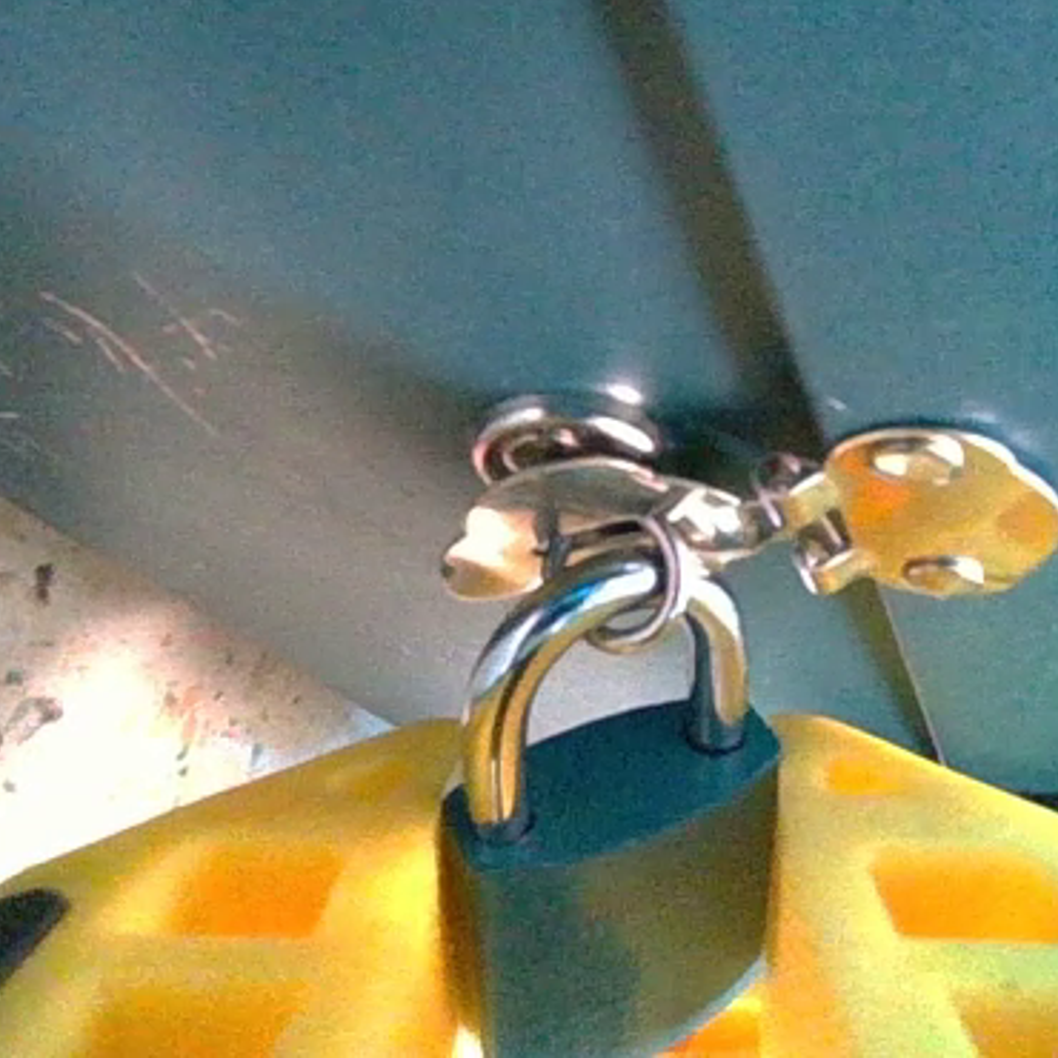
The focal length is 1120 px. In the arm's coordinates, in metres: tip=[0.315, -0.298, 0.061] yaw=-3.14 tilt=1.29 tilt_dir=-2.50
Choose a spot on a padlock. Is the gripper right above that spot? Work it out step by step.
Padlock: pixel (610, 816)
Spot straight below the gripper: (138, 735)
Offset right in the picture ≈ -0.017 m, ignoring height (the point only appears right of the landing spot because of the viewpoint)
Offset up in the picture ≈ 0.002 m
Picture right, in the arm's axes = (cos(yaw), sin(yaw)) = (cos(-3.14), sin(-3.14)) = (-1.000, -0.002)
Picture up, in the arm's axes = (-sin(yaw), cos(yaw)) = (0.002, -1.000)
Move = offset right * picture right + offset up * picture up = -0.017 * (-1.000, -0.002) + 0.002 * (0.002, -1.000) = (0.017, -0.002) m
Target = tip + move = (0.315, -0.298) + (0.017, -0.002) = (0.332, -0.300) m
Distance to move = sqrt(0.017^2 + (-0.002)^2) = 0.017 m
Lined up (within 0.02 m)? 0.017 < 0.02, so yes
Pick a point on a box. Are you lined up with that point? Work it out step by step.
Box: pixel (253, 30)
Spot straight below the gripper: (138, 735)
Offset right in the picture ≈ -0.054 m, ignoring height (the point only appears right of the landing spot because of the viewpoint)
Offset up in the picture ≈ 0.042 m
Picture right, in the arm's axes = (cos(yaw), sin(yaw)) = (cos(-3.14), sin(-3.14)) = (-1.000, -0.002)
Picture up, in the arm's axes = (-sin(yaw), cos(yaw)) = (0.002, -1.000)
Move = offset right * picture right + offset up * picture up = -0.054 * (-1.000, -0.002) + 0.042 * (0.002, -1.000) = (0.054, -0.042) m
Target = tip + move = (0.315, -0.298) + (0.054, -0.042) = (0.369, -0.340) m
Distance to move = sqrt(0.054^2 + (-0.042)^2) = 0.068 m
Lined up (within 0.02 m)? 0.068 >= 0.02, so no
